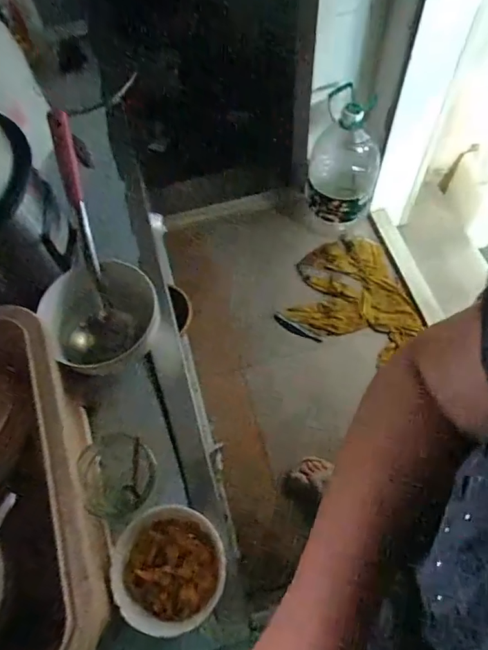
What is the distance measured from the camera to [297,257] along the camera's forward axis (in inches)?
65.20

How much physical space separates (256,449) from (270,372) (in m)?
0.244

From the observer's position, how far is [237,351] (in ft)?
4.734

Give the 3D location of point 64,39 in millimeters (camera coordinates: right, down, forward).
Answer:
(-327, -521, 857)

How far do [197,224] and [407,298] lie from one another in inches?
29.20

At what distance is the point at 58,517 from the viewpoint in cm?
40.7

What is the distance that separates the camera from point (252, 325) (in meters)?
1.499

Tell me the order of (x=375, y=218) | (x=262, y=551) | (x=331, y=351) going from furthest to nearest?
(x=375, y=218)
(x=331, y=351)
(x=262, y=551)

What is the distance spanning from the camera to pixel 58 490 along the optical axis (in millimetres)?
420

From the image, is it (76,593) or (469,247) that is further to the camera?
(469,247)

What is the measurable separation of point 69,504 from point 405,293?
1.336 m

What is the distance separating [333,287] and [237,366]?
0.423m

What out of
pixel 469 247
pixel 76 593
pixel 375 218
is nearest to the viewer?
pixel 76 593

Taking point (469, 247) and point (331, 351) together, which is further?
point (469, 247)

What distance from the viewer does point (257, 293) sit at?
5.011 feet

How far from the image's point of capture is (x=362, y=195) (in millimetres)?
1517

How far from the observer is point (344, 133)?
1.376 meters

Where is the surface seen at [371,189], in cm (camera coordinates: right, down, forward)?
(40.7, -43.3, 150.3)

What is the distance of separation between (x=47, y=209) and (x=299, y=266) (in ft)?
3.612

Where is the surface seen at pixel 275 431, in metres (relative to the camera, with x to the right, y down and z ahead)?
(0.097, 0.332, 1.464)

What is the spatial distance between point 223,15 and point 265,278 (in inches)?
28.95

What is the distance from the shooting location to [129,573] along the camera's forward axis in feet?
1.612

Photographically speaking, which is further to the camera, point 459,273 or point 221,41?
point 459,273
